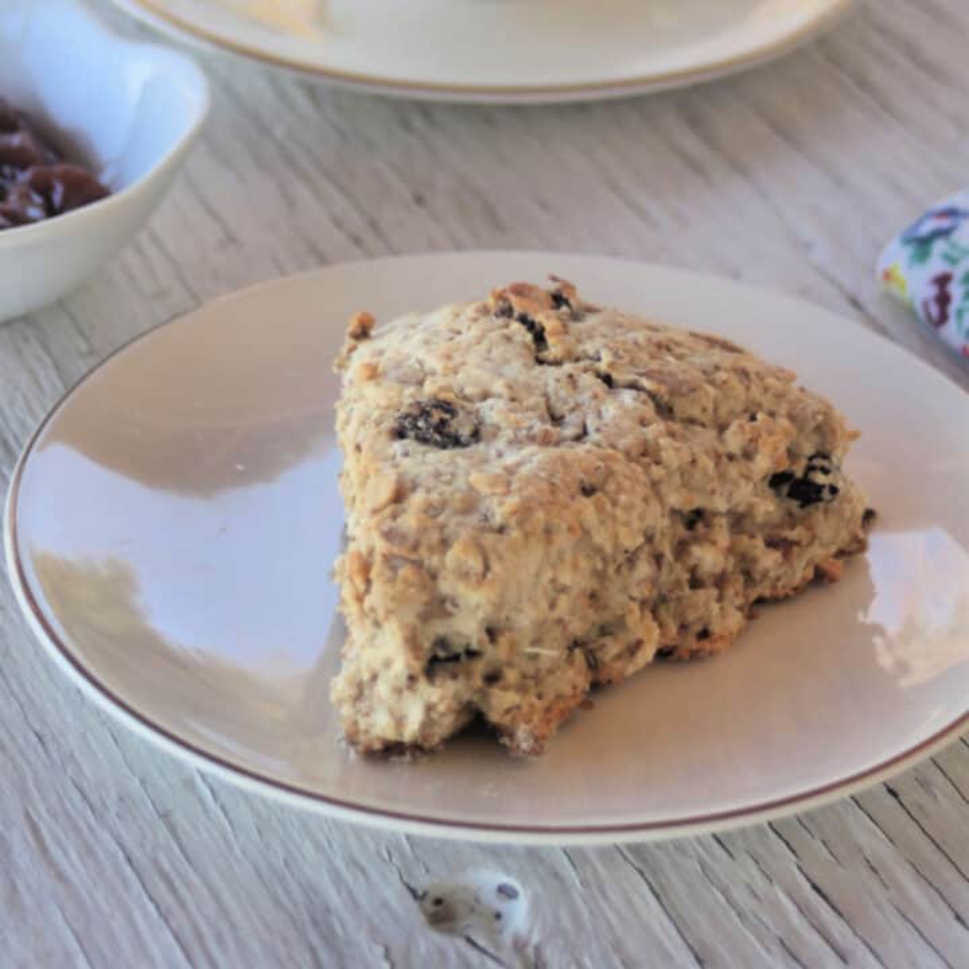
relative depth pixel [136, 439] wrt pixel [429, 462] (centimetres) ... 5.6
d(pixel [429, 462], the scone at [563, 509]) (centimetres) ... 2.4
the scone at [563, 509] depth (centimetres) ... 36.6
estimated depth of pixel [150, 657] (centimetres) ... 38.3
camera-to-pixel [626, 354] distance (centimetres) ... 40.5
